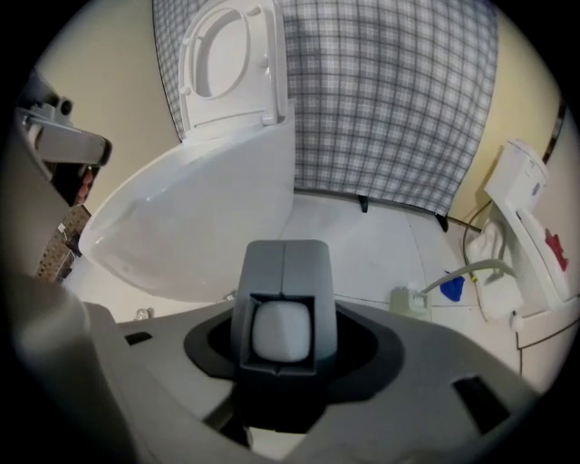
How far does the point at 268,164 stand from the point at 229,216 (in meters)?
0.178

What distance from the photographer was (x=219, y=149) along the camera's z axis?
21.1 centimetres

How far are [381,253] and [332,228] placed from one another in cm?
25.6

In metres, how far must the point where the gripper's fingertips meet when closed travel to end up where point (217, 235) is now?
0.205

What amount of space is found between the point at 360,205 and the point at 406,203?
27.0cm

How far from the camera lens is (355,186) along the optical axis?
2.217 feet

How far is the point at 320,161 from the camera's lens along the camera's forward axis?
25.25 inches

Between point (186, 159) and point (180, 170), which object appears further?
point (186, 159)

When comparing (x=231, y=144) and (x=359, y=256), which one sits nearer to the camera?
(x=231, y=144)

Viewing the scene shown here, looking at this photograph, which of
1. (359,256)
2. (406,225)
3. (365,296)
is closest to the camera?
(365,296)

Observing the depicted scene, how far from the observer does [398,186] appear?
0.581m

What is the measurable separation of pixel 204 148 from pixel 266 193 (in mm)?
257

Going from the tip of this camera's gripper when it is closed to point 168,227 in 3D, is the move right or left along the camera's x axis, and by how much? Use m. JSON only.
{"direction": "left", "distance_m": 0.162}

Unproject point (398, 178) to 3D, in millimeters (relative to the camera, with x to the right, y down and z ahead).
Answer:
(534, -260, 555)

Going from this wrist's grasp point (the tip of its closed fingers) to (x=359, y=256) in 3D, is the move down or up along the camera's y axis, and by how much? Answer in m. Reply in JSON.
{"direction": "down", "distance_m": 0.057}

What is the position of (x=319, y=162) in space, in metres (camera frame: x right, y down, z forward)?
(0.144, -0.349, 0.647)

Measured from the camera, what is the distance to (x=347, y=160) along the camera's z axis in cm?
59.2

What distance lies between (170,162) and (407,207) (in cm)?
114.7

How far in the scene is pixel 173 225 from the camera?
0.158m

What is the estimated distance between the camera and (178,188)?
0.484 ft

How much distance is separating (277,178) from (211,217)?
0.269 m

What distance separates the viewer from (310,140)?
572 millimetres

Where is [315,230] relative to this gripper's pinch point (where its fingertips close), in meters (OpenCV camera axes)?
(0.125, -0.055, 0.540)

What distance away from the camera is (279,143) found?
353mm

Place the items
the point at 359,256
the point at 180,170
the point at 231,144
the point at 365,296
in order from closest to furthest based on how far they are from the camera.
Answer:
1. the point at 180,170
2. the point at 231,144
3. the point at 365,296
4. the point at 359,256

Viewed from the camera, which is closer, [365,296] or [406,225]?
[365,296]

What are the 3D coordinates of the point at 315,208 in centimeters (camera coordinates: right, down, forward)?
(13.6, -12.2, 73.9)
